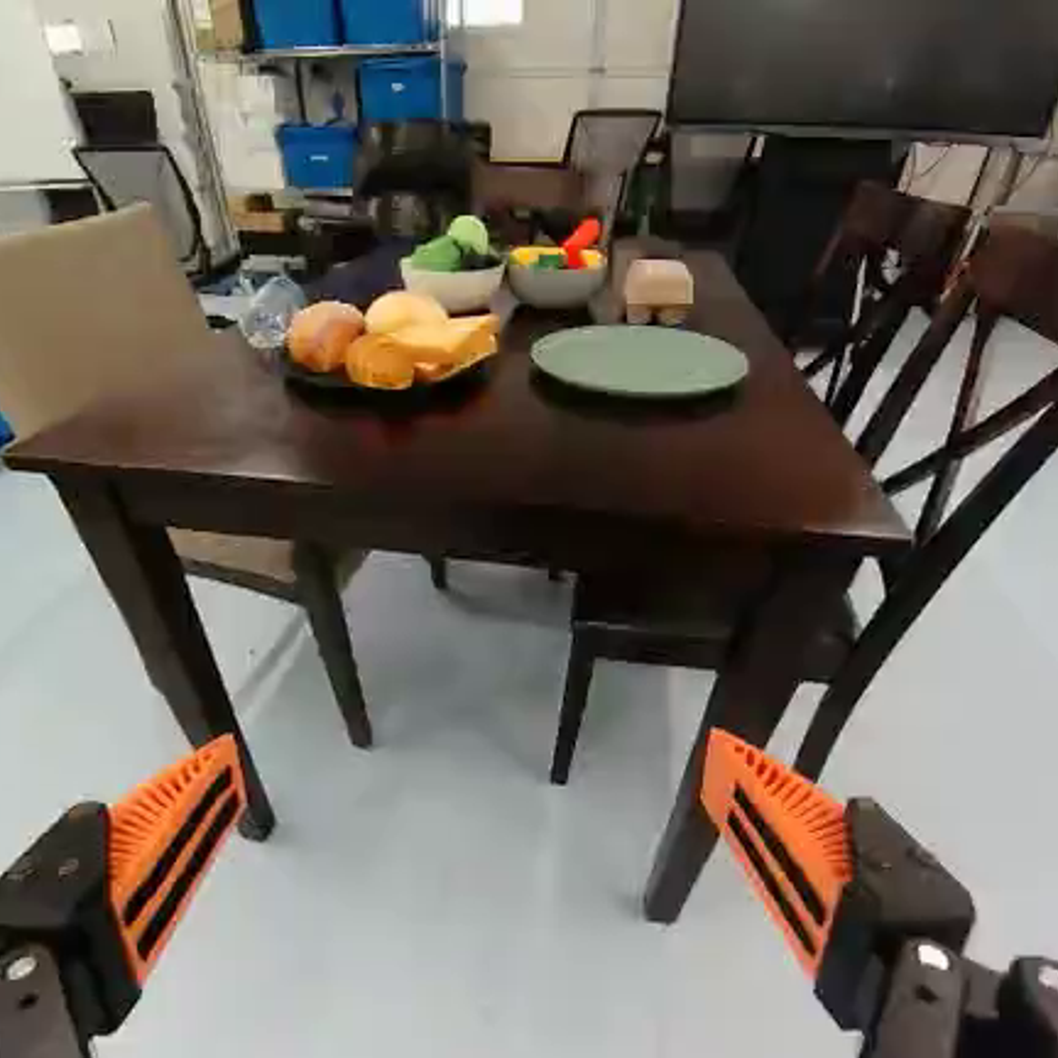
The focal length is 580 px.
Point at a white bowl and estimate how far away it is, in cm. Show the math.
Position in the image: (464, 292)
Edge pixels: (404, 287), (497, 289)
Size in pixels = √((497 - 404)² + (289 - 287)²) = 93 px
Physical size ≈ 14.0 cm
Distance from the camera = focal length × physical size / size in pixels = 580 × 14.0 / 93 = 87.3 cm
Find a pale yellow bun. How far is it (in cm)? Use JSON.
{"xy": [322, 331], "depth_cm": 67.2}
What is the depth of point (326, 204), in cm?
342.3
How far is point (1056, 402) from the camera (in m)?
0.549
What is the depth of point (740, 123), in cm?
273.4
